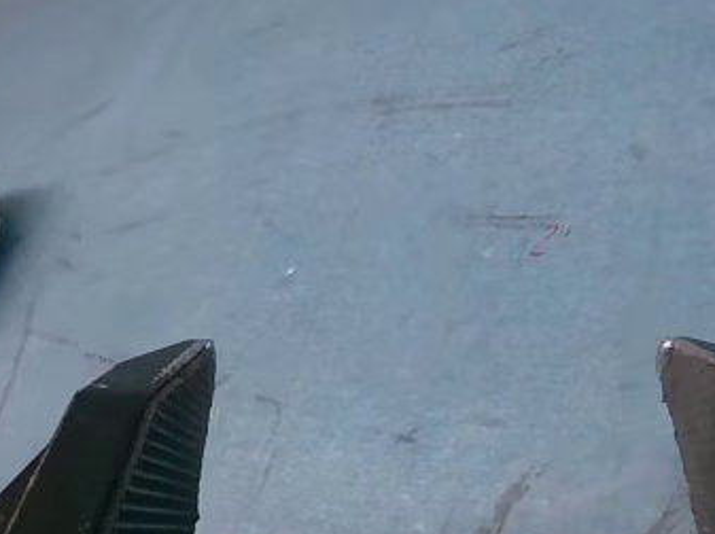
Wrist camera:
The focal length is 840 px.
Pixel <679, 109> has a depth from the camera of 17.3 cm.
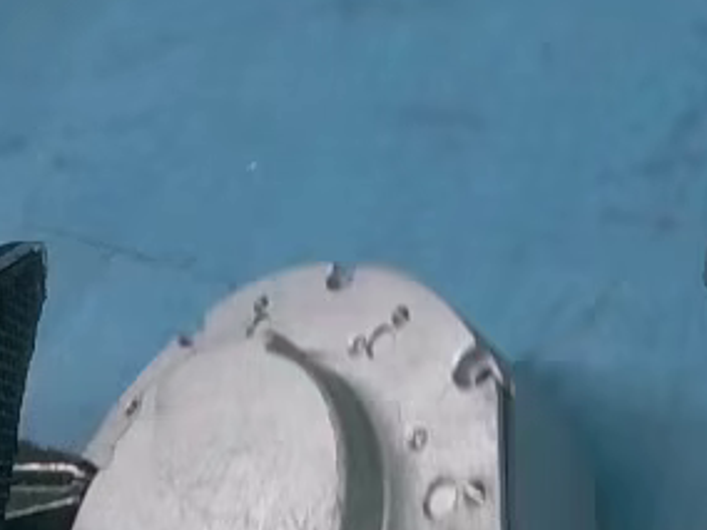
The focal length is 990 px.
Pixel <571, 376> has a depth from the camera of 21.0 cm.
